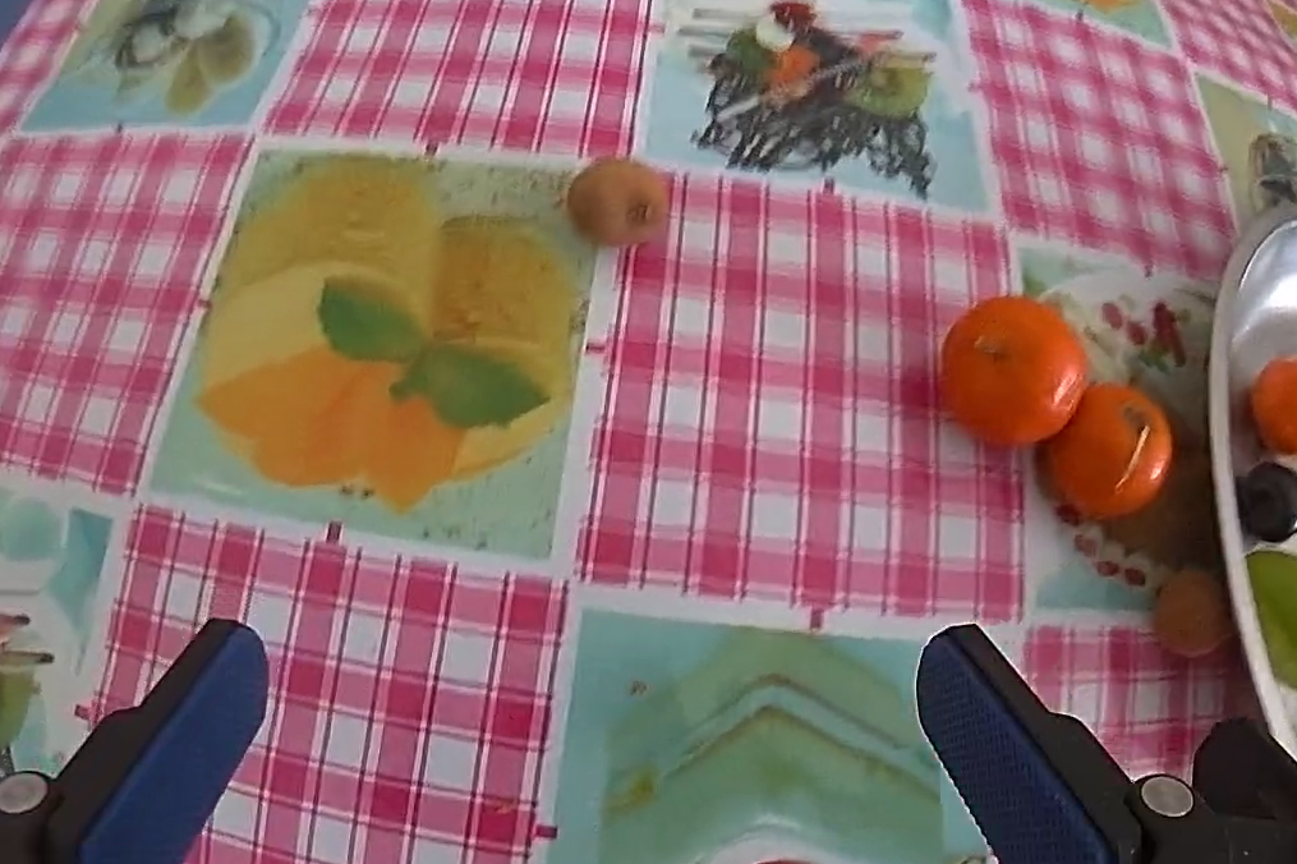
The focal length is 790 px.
(1) I'd like to know the width of the small brown fruit. Roughly is fine.
Solution: about 3 centimetres
(2) the depth at the small brown fruit? Roughly is fine.
Solution: about 20 centimetres
(3) The desk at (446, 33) and the small brown fruit at (619, 196): distance? Roughly is fine.
Solution: about 11 centimetres
